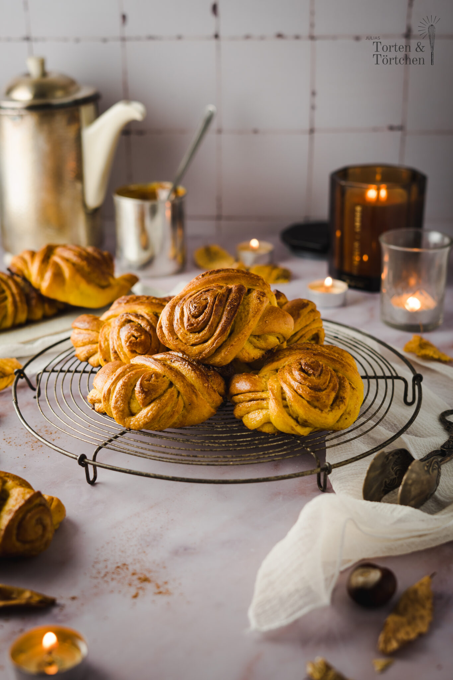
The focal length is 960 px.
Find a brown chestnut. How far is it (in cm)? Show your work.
Pixel: (371, 585)
Opposite edges: (347, 583), (396, 587)
Apparent size = √((396 − 347)² + (587 − 583)²) = 49 px
True size ≈ 2.8 cm
Distance from the camera = focal length × true size / apparent size = 960 × 2.8 / 49 = 54.9 cm
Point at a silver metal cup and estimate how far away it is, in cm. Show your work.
Pixel: (150, 228)
Opposite edges: (143, 184), (157, 275)
Apparent size = √((157 − 143)² + (275 − 184)²) = 92 px
True size ≈ 9.3 cm
Distance from the camera = focal length × true size / apparent size = 960 × 9.3 / 92 = 97.0 cm
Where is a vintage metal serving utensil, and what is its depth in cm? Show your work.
Pixel: (193, 147)
Opposite edges: (167, 200), (213, 105)
Apparent size = √((213 − 167)² + (200 − 105)²) = 106 px
True size ≈ 10.4 cm
Distance from the camera = focal length × true size / apparent size = 960 × 10.4 / 106 = 94.2 cm
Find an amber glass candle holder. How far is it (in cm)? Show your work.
Pixel: (369, 217)
Opposite edges: (341, 279), (394, 165)
Apparent size = √((394 − 341)² + (279 − 165)²) = 126 px
True size ≈ 12.3 cm
Distance from the camera = focal length × true size / apparent size = 960 × 12.3 / 126 = 93.7 cm
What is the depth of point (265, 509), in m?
0.633
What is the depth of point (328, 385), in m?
0.653
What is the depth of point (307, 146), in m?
1.058
